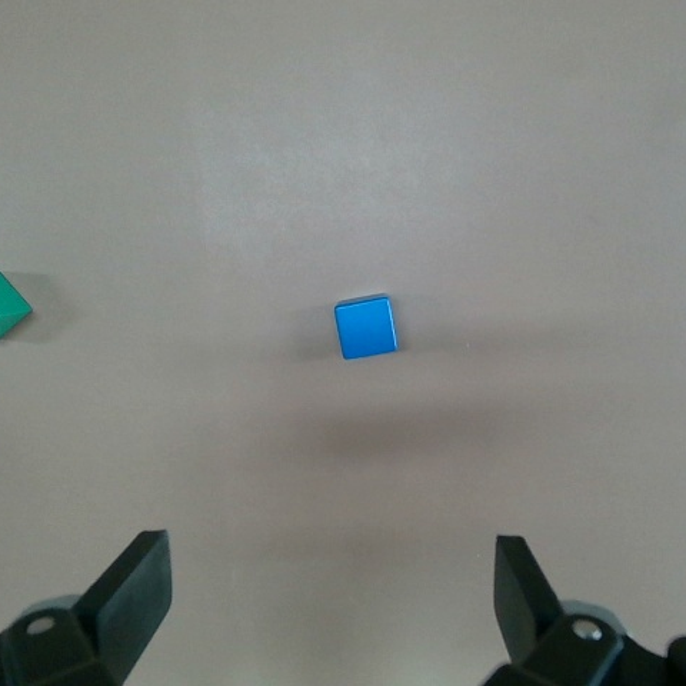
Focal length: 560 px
### Report fingertip-to-blue cube @ <365, 322> range. Round it.
The blue cube @ <365, 322> is 34 centimeters away.

